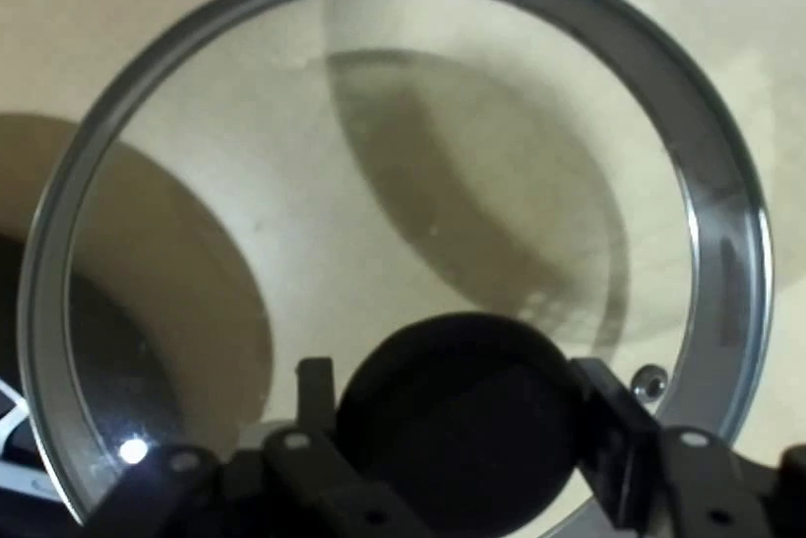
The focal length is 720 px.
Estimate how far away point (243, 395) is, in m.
0.363
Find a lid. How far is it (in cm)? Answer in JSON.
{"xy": [364, 161], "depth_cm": 29.6}
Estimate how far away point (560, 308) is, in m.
0.310
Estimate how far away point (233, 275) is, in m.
0.332
